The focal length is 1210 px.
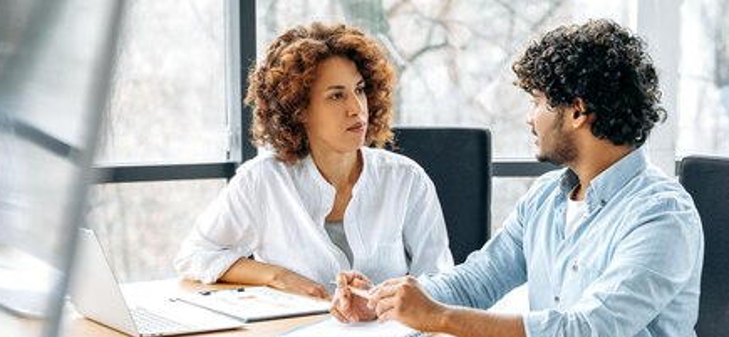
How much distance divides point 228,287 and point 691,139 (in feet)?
6.12

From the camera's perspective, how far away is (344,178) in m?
2.89

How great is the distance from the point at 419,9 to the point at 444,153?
974mm

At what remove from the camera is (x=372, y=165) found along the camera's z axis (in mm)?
2919

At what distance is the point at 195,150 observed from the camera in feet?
12.6

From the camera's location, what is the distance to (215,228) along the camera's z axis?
9.05 ft

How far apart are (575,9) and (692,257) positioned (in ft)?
6.59

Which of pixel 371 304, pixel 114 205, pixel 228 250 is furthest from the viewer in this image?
pixel 114 205

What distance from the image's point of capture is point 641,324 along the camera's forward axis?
77.1 inches

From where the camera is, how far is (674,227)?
6.60 feet

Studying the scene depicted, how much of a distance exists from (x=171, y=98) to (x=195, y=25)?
0.24 metres

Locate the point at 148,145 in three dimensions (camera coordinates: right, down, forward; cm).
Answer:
(-66, -7, 376)

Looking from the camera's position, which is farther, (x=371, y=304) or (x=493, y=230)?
(x=493, y=230)

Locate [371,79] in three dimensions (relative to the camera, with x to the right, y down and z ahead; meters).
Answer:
(0.02, -0.22, 3.02)

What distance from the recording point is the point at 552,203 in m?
2.32

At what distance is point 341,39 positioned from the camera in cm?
297

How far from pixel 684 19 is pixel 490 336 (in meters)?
2.19

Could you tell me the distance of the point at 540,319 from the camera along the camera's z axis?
191cm

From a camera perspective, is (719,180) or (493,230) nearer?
(719,180)

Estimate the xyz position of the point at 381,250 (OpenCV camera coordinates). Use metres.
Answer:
(0.04, 0.19, 2.78)

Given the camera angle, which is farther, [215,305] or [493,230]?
[493,230]

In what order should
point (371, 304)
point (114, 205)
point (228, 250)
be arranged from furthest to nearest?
point (114, 205) → point (228, 250) → point (371, 304)

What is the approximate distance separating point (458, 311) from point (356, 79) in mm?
1109
